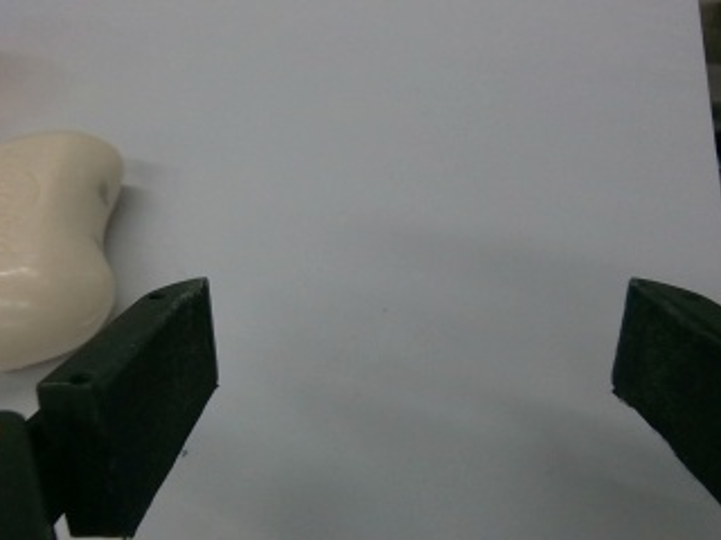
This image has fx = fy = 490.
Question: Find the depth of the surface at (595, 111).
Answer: ~21.5 centimeters

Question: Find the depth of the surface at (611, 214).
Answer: ~17.2 centimeters

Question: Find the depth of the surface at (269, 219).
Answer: ~17.9 centimeters

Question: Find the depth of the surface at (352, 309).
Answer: ~15.1 centimeters

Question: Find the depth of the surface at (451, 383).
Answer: ~13.3 centimeters

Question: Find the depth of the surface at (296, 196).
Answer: ~18.6 centimeters

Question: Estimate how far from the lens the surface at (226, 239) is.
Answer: ~17.4 centimeters

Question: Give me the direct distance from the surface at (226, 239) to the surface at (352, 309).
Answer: ~5.5 centimeters

